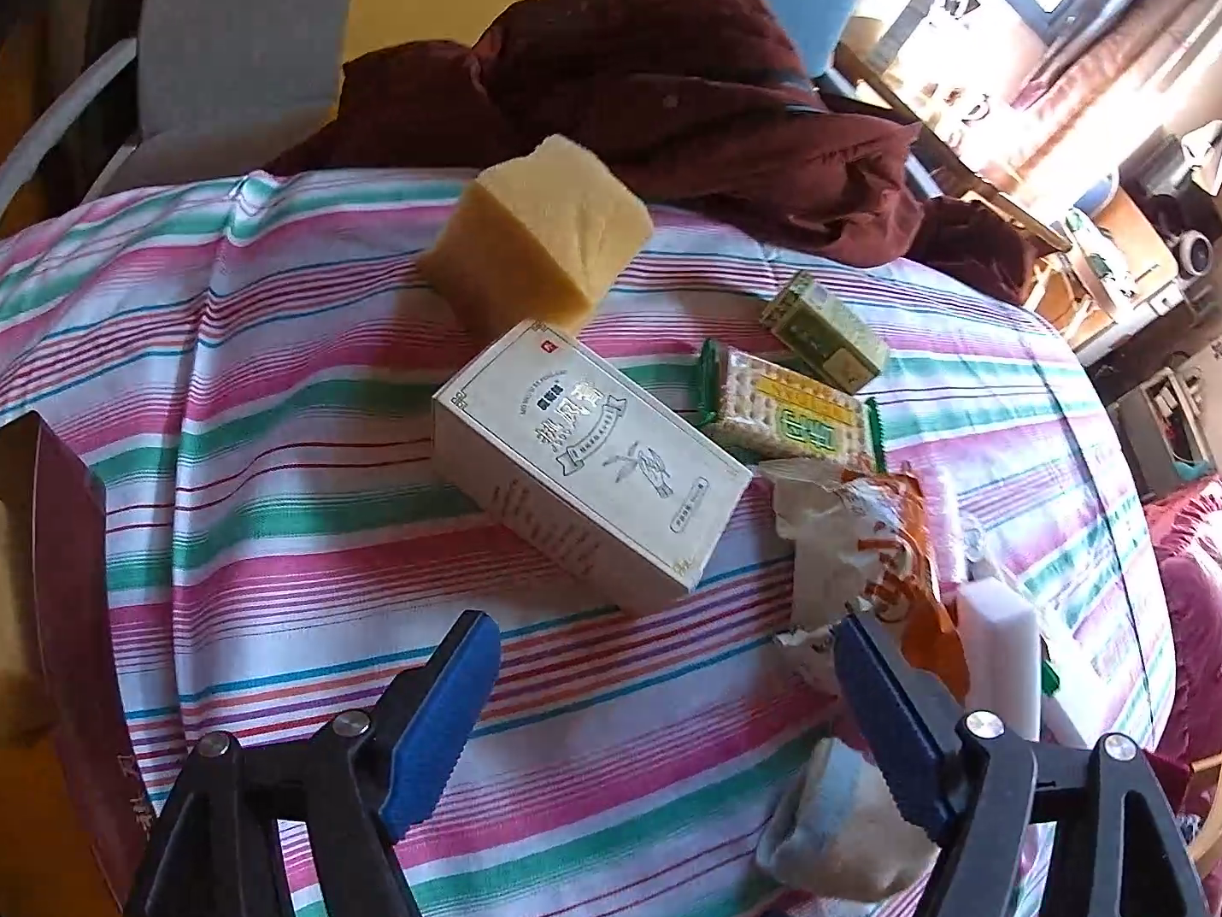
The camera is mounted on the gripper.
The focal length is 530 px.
Query: Sweeping across the image from its right edge, which of the cracker pack or the yellow sponge would the gripper draw level with first?
Result: the cracker pack
Query: Which wording, farther from or closer to, turns 'the cracker pack is ___ the lens than the yellow sponge' into an incorrect statement?
Result: closer to
Query: I want a half-size crop that includes the part of the orange snack bag at pixel (883, 550). Which half do I discard, left or right?
Result: left
Query: If the image is cropped to the columns between its left edge and the yellow sponge's center, is the cracker pack's center inside the crop?
Result: no
Query: Someone ordered these by distance from the lens, farthest first: the yellow sponge, then the cracker pack. Is that wrong or correct?
Result: wrong
